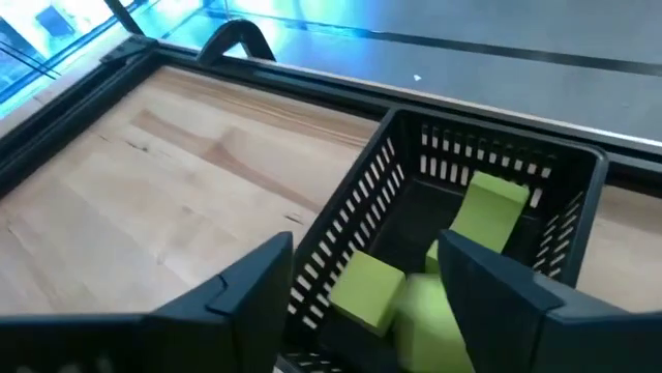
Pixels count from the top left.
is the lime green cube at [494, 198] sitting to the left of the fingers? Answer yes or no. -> No
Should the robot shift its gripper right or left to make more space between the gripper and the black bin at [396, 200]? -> Left
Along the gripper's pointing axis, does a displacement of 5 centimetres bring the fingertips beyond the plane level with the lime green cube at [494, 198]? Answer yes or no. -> No
